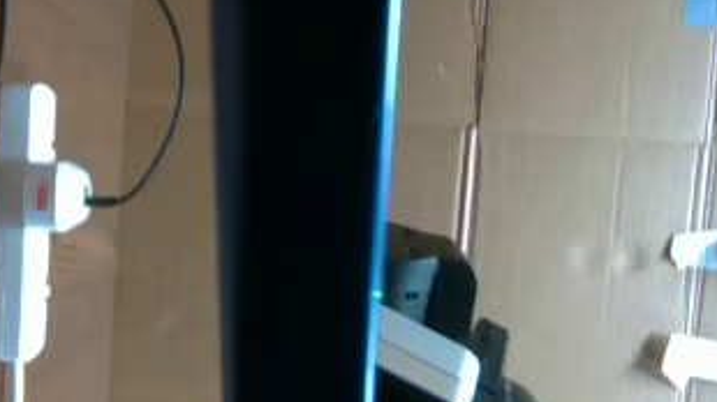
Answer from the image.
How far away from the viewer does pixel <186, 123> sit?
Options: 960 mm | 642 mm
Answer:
960 mm
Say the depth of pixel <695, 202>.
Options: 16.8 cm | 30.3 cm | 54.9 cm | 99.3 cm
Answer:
99.3 cm
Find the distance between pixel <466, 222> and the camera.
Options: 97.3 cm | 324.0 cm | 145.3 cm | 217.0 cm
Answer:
97.3 cm
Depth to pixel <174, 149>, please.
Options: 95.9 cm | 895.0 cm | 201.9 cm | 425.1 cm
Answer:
95.9 cm
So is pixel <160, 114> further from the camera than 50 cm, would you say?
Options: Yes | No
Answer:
Yes
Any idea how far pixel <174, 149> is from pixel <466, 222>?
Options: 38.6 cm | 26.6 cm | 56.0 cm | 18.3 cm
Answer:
38.6 cm
